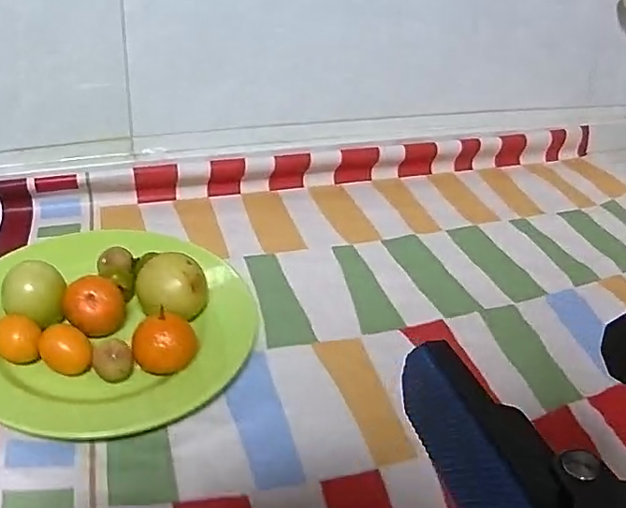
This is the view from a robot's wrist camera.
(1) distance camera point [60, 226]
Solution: 49.1 cm
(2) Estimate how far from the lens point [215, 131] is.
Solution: 54.7 cm
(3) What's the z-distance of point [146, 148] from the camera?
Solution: 53.1 cm
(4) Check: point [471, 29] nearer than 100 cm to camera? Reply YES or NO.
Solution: YES
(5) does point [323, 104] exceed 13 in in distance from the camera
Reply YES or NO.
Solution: YES
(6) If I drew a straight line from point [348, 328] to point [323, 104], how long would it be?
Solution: 25.9 cm
